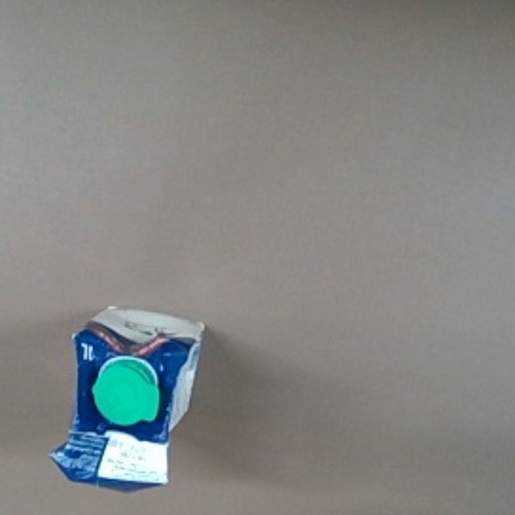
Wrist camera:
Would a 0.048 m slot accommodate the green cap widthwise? Yep
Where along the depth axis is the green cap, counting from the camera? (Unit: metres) 0.363 m
